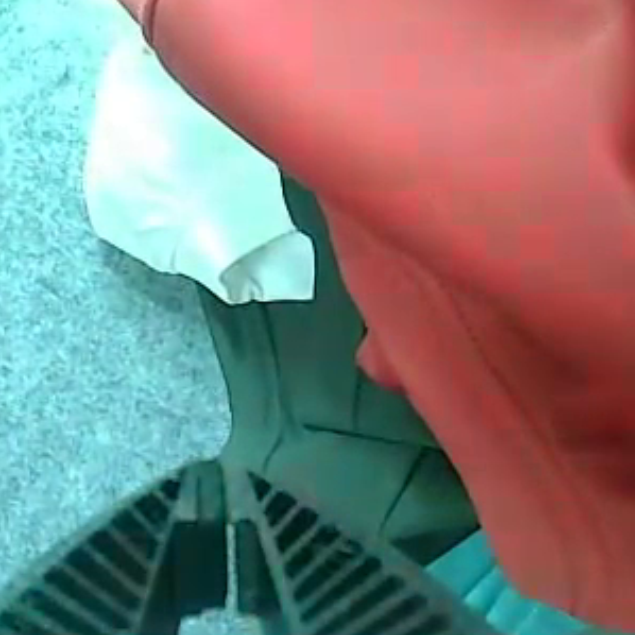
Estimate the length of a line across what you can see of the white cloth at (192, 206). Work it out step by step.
Actual size: about 7.3 cm
Edges: (94, 113), (291, 301)
Size in the image = sqrt((291 - 94)^2 + (301 - 113)^2) = 272 px
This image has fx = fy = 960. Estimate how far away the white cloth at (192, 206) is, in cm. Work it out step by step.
Depth = focal length * actual size / size in the image = 960 * 7.3 / 272 = 25.8 cm
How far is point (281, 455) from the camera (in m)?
0.253
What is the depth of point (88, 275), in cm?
29.0
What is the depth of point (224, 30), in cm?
18.6
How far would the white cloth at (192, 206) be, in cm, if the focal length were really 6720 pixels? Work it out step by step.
Depth = focal length * actual size / size in the image = 6720 * 7.3 / 272 = 180.4 cm
